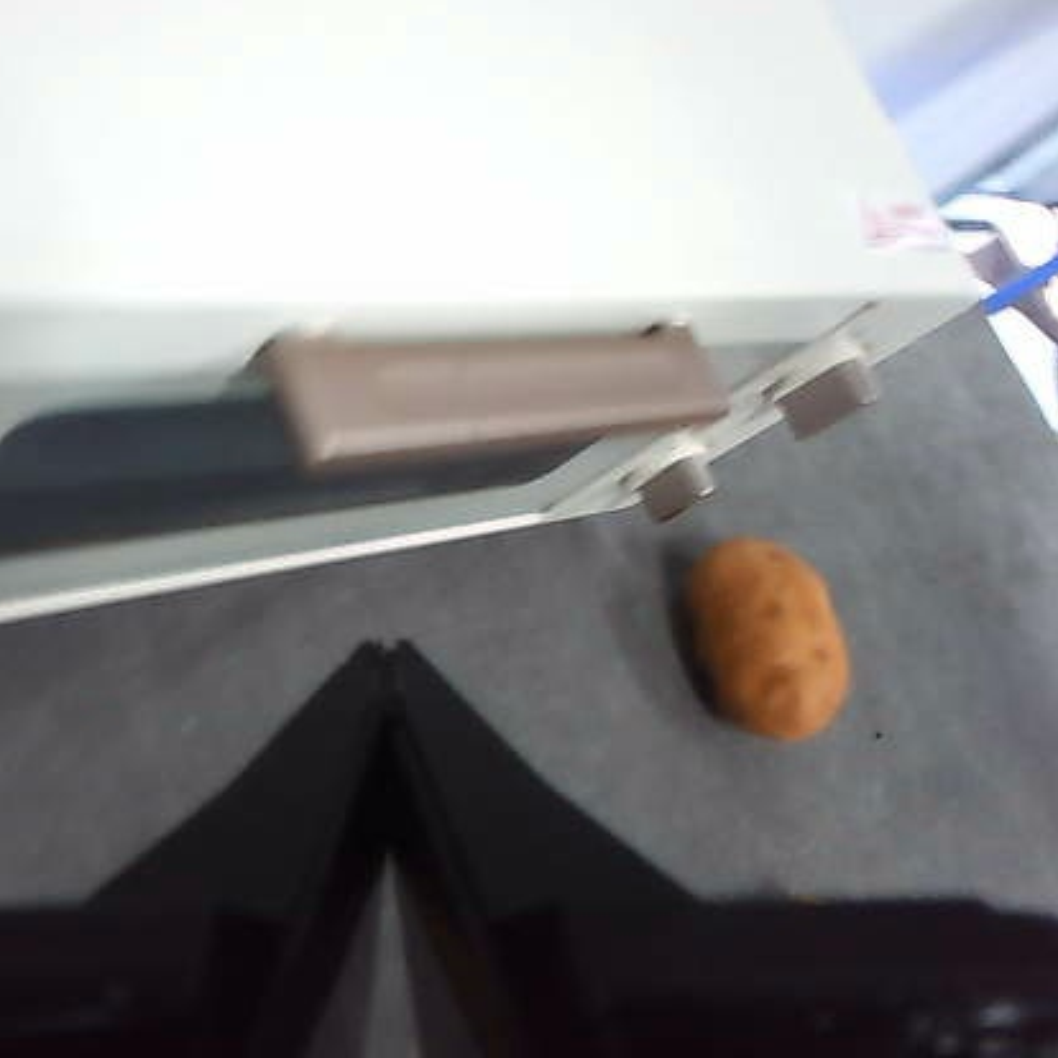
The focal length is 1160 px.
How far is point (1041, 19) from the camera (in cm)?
117.3
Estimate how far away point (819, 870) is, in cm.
51.7
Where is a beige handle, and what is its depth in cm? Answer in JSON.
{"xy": [369, 405], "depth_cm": 23.6}
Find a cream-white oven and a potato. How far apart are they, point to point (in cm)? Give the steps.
Cream-white oven: at (152, 213), depth ≈ 21.1 cm
Potato: at (770, 647), depth ≈ 49.4 cm
Offset across the image ≈ 24.2 cm
Depth offset = 49.4 - 21.1 = 28.3 cm
Total distance = √(offset across the image² + depth offset²) = √(24.2² + 28.3²) = 37.2 cm
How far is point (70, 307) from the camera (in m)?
0.197
